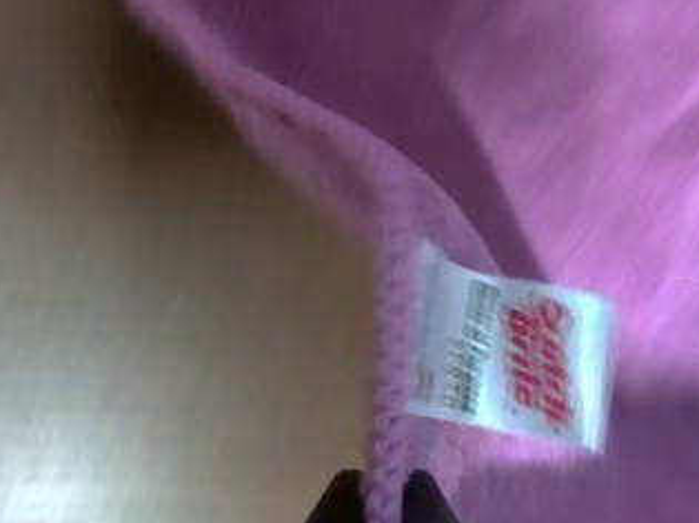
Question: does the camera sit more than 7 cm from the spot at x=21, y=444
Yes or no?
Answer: yes

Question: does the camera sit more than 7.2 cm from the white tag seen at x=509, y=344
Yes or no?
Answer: yes

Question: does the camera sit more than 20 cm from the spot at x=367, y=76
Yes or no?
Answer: no

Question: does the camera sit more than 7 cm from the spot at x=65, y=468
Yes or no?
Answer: yes

